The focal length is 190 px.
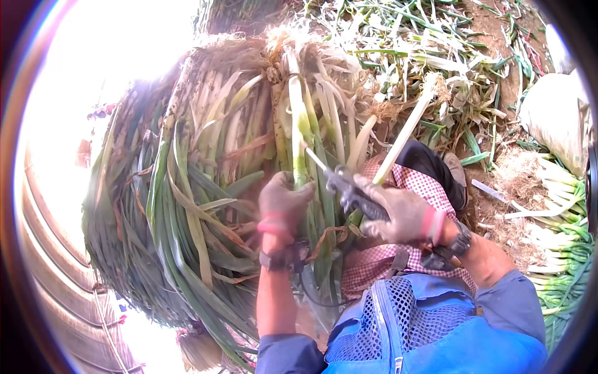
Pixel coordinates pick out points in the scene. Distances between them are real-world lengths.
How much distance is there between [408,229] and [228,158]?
0.39m

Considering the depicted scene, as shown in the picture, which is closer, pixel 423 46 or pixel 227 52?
pixel 227 52

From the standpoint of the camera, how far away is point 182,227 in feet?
1.07

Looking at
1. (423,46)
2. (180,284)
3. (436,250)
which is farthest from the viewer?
(423,46)

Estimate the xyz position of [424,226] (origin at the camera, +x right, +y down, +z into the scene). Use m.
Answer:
(0.162, 0.052, 0.235)

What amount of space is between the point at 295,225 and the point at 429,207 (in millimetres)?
224

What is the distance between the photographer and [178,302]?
45.3 centimetres

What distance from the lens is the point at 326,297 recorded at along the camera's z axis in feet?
1.57

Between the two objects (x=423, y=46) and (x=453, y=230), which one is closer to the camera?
(x=453, y=230)

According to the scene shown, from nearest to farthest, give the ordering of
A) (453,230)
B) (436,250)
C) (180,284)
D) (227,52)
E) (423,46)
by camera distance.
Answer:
(453,230) → (436,250) → (180,284) → (227,52) → (423,46)

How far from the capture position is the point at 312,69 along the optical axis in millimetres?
475

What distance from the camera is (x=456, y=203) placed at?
0.52 metres

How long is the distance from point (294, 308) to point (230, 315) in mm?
181

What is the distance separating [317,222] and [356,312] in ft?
0.73

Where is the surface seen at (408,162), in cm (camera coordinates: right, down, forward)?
(22.4, -6.4, 40.3)

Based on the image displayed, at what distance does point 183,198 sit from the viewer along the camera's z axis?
30.6cm

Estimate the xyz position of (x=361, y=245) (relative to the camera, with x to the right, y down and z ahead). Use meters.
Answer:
(0.122, 0.136, 0.444)

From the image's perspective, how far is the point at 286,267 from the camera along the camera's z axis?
0.32 metres

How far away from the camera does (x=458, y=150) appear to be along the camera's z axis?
2.174ft

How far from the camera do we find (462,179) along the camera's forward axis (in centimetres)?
59.8

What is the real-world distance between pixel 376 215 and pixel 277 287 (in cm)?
20.7

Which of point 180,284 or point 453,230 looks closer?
point 453,230

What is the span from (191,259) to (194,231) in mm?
66
